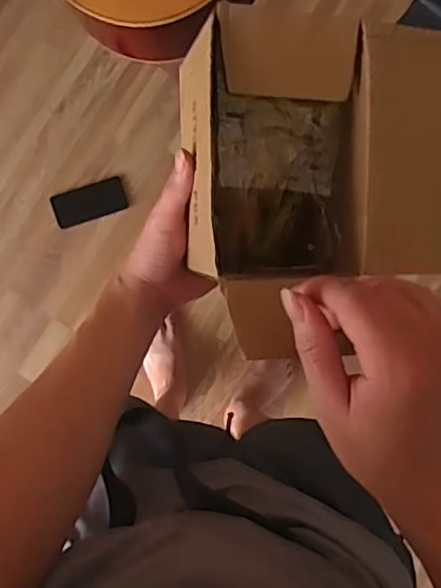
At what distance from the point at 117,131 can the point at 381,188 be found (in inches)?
45.59

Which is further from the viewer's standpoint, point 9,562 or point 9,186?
point 9,186

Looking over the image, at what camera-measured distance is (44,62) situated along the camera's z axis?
1.448 metres

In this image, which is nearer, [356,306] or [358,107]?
[356,306]

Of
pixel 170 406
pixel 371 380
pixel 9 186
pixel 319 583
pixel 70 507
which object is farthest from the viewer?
pixel 9 186

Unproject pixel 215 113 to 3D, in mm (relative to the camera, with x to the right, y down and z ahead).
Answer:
(-3, -109, 363)

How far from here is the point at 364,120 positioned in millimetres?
380

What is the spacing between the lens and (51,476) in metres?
0.419

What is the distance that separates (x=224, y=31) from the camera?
355 millimetres

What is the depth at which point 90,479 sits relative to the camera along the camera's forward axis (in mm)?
445

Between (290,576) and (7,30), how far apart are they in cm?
145.5

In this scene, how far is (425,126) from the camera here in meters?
0.400

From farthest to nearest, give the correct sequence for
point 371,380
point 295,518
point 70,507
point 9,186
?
point 9,186, point 295,518, point 70,507, point 371,380

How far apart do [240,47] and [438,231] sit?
177mm

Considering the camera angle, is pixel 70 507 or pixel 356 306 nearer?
pixel 356 306

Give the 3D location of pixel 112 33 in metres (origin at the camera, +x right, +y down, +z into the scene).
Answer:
(-0.162, -0.392, 0.898)

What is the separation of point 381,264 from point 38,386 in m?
0.254

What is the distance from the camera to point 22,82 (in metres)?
1.453

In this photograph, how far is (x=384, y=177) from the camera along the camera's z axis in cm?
39.0

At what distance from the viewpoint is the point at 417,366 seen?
0.904ft

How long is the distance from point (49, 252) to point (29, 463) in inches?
43.14

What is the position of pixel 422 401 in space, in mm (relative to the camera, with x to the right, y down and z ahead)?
(93, 49, 278)
